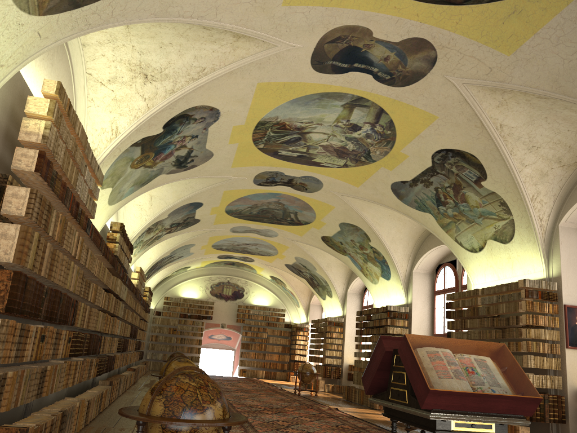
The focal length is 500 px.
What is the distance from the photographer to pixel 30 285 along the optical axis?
6214mm

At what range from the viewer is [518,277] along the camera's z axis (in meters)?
13.3

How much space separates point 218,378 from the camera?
2919cm

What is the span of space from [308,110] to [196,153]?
3393 mm

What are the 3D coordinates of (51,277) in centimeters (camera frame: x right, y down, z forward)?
(-344, 74, 726)

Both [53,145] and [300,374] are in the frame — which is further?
[300,374]

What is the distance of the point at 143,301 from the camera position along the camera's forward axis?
83.5 ft

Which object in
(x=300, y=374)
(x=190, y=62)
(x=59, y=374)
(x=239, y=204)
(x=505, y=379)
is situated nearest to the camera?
(x=505, y=379)

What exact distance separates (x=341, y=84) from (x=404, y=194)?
5.53m

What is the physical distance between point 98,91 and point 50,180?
3.70 meters

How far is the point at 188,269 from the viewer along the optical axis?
34840 mm

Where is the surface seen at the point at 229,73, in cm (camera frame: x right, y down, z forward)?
(-118, -305, 998)

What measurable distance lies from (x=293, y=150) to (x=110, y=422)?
28.1 feet

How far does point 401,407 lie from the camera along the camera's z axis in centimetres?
552

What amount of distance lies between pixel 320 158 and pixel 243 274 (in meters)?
22.2

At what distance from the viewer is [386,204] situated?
1668 centimetres

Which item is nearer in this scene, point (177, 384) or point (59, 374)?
point (177, 384)

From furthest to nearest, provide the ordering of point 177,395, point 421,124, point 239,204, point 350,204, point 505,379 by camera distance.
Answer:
point 239,204, point 350,204, point 421,124, point 505,379, point 177,395

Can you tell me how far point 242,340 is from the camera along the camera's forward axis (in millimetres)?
35075

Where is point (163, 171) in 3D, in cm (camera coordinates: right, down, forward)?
(-344, -151, 1378)

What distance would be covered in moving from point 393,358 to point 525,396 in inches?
58.4

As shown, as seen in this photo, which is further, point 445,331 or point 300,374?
point 300,374

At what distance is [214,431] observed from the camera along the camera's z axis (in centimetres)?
473
